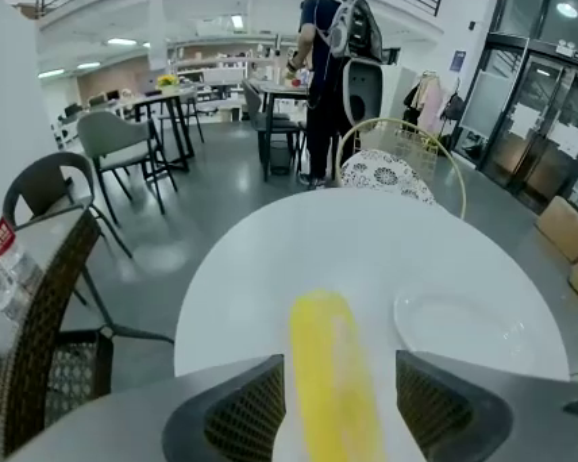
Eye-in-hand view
Pixel 212,235 lies at roughly 4 feet from the camera.
The real-world distance between pixel 457,97 and pixel 420,323 is approximately 15 feet.
In camera coordinates, pixel 407,223 has a depth of 1 foot.
The image puts pixel 154,218 at a depth of 5 feet.
